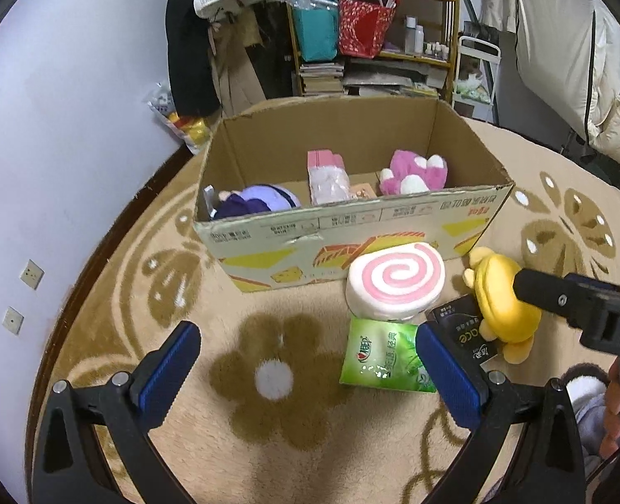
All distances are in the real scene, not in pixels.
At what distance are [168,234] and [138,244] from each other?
5.5cm

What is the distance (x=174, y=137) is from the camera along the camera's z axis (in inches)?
42.01

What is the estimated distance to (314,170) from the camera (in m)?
0.262

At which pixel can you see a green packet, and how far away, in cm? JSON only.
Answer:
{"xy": [380, 362], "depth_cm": 16.9}

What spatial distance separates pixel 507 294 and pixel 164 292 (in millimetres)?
344

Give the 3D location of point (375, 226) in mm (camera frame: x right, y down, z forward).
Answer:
(45, -17, 172)

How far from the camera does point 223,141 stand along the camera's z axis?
22.8 centimetres

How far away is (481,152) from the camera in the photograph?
183 mm

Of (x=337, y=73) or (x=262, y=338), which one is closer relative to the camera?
(x=262, y=338)

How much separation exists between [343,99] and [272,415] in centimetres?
29.7

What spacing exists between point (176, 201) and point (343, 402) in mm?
348

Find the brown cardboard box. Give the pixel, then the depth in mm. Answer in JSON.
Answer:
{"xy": [353, 227], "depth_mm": 170}

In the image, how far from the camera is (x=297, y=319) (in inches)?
8.80

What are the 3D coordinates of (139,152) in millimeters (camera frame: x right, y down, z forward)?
(-765, -446, 897)

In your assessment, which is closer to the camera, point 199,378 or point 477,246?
point 199,378

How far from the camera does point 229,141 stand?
244 mm

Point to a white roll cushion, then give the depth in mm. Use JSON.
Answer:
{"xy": [394, 281], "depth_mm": 181}

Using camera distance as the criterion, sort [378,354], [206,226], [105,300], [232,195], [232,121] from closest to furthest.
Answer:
1. [206,226]
2. [378,354]
3. [232,195]
4. [232,121]
5. [105,300]

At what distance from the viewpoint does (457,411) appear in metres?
0.063

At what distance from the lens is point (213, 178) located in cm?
19.5
